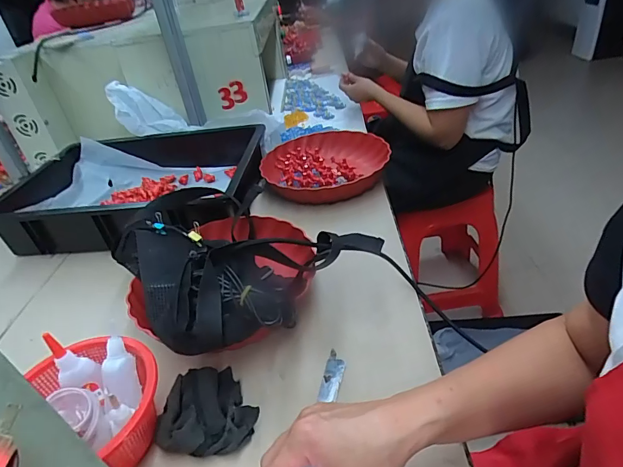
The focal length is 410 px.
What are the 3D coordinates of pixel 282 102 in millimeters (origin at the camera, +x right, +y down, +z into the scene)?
(-87, -389, 1212)

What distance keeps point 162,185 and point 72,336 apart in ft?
1.150

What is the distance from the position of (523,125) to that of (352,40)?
49.4 cm

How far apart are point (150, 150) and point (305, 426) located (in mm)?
771

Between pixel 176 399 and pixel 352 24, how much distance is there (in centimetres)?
97.9

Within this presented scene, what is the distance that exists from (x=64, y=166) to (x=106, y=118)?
175 millimetres

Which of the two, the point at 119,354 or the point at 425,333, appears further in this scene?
the point at 425,333

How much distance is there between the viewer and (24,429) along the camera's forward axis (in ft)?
0.647

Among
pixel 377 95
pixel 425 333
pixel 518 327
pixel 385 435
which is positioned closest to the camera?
pixel 385 435

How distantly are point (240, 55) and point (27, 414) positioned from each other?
83.3cm

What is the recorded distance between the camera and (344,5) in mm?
955

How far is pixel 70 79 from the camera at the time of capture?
2.959ft

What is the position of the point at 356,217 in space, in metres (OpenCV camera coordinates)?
(0.073, -0.026, 0.662)

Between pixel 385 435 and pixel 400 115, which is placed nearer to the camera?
pixel 385 435

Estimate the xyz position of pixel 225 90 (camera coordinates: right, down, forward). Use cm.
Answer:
(-18.1, -30.0, 85.8)

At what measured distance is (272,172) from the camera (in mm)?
752

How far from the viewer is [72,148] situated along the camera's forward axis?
867 mm

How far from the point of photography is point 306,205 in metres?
0.707

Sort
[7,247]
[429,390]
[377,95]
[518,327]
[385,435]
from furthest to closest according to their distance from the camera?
[518,327], [377,95], [7,247], [429,390], [385,435]

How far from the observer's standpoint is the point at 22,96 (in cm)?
85.8

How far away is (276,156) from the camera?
0.794 meters

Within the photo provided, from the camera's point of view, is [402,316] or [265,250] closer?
[265,250]

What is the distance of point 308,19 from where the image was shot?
202.2 centimetres
